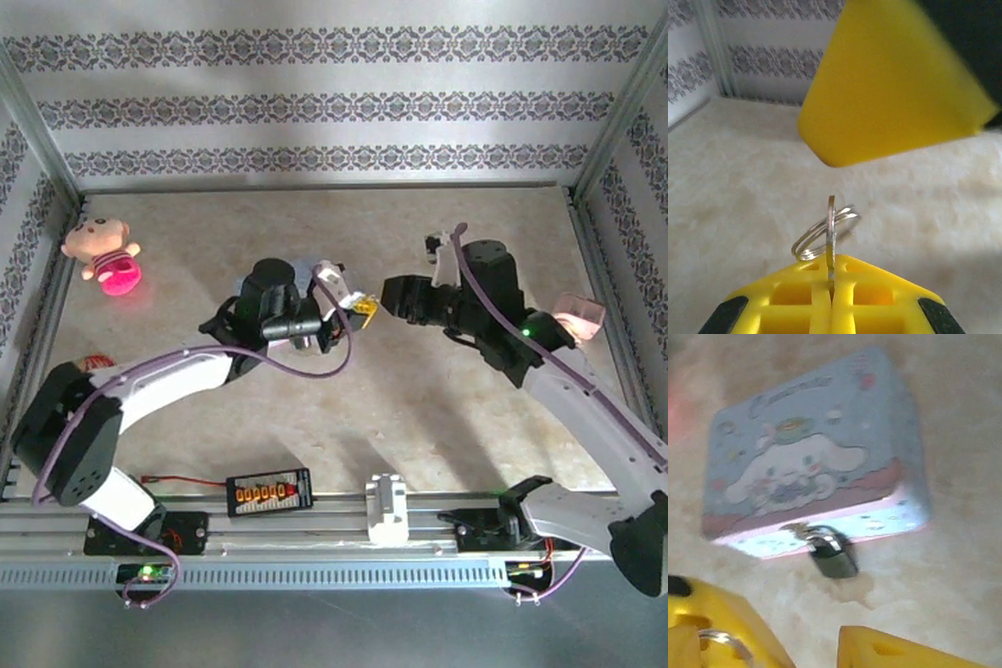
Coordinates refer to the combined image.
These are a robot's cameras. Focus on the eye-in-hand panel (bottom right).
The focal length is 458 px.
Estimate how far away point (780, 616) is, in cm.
39.3
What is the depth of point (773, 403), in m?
0.389
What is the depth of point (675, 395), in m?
0.632
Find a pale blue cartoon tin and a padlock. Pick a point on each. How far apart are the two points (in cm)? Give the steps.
Pale blue cartoon tin: at (813, 448), depth ≈ 34.4 cm
Padlock: at (830, 554), depth ≈ 35.3 cm
Difference across the image ≈ 8.2 cm
Depth difference = 35.3 − 34.4 = 0.9 cm
Distance = √(difference across the image² + depth difference²) = √(8.2² + 0.9²) = 8.2 cm
